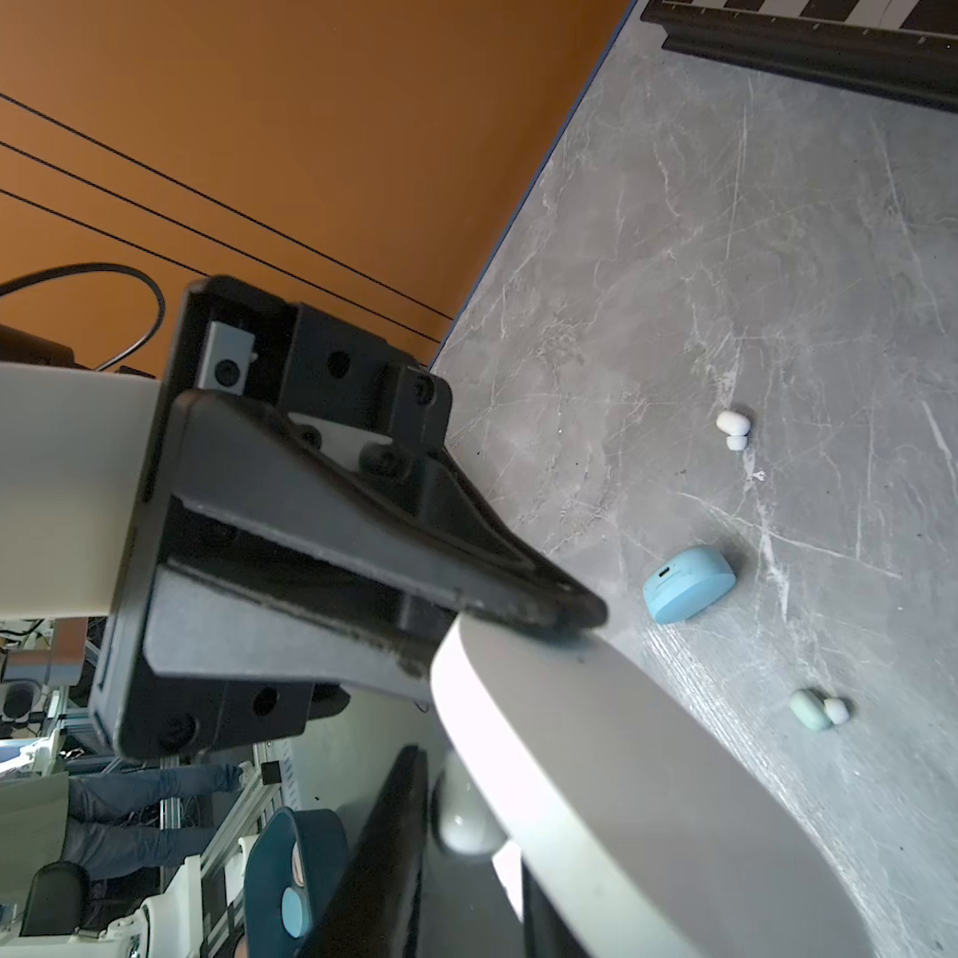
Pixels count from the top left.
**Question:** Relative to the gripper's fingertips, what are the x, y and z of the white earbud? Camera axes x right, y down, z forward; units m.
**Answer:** (0.000, 0.001, -0.011)

